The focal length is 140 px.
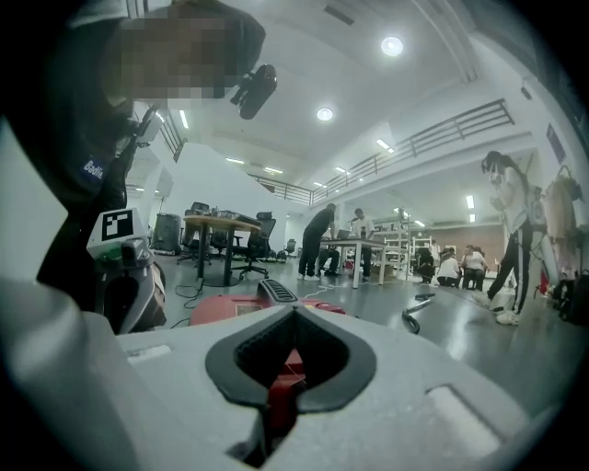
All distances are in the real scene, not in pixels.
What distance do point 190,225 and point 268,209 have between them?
256.1cm

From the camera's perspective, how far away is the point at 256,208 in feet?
13.73

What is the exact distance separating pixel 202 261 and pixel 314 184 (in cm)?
895.1

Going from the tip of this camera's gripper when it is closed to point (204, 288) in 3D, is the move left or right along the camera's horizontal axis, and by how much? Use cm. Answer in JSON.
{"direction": "left", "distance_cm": 96.6}

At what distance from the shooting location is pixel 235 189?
152.80 inches

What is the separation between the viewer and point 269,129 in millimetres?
5016

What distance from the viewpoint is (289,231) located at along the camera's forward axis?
7.15m

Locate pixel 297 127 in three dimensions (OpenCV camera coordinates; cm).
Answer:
(5.0, -440.9, 479.0)

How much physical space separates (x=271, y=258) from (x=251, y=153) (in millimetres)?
5922

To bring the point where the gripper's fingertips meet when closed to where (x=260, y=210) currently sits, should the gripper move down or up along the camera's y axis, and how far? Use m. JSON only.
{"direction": "up", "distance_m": 0.873}

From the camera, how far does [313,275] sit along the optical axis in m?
2.43

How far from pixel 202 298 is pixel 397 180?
4.26m

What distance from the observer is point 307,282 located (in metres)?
2.09

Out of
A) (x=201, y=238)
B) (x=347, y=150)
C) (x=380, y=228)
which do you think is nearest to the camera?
(x=201, y=238)

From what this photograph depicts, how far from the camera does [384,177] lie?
314.5cm

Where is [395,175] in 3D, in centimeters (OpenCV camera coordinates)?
(248.1, -153.3, 290.1)

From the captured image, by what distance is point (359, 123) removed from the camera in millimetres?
4003

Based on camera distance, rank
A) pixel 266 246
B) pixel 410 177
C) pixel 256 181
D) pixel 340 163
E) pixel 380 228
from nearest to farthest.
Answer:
pixel 266 246, pixel 410 177, pixel 380 228, pixel 256 181, pixel 340 163

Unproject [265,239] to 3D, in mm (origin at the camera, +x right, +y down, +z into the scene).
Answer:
(-461, 53, 2036)

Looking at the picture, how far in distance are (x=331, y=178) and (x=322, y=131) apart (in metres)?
3.63

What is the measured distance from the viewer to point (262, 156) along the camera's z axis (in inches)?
273.08

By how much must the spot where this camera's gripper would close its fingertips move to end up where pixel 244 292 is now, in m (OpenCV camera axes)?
(-0.550, 0.546, 1.271)

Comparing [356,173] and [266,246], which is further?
[356,173]

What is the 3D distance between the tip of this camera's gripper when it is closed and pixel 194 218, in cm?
158.7

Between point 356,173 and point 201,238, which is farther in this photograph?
point 356,173

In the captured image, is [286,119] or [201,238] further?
[286,119]

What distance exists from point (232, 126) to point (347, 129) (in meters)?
4.84
